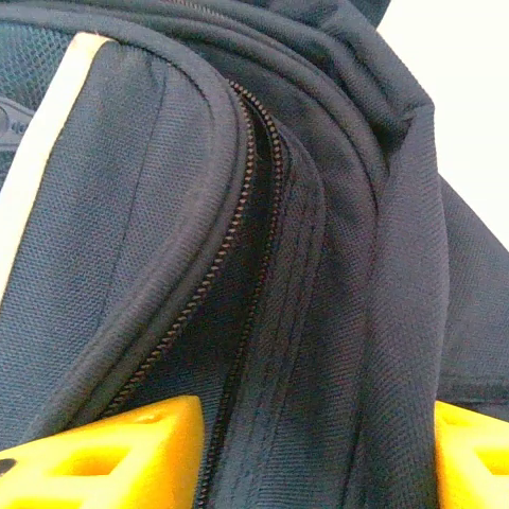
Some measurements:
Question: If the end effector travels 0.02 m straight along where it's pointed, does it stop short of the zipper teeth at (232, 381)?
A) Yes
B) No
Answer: B) No

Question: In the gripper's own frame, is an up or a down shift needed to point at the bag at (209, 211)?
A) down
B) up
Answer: B) up

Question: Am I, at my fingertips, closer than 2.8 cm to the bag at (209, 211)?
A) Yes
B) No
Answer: B) No

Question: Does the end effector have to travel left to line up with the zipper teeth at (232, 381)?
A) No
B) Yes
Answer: B) Yes

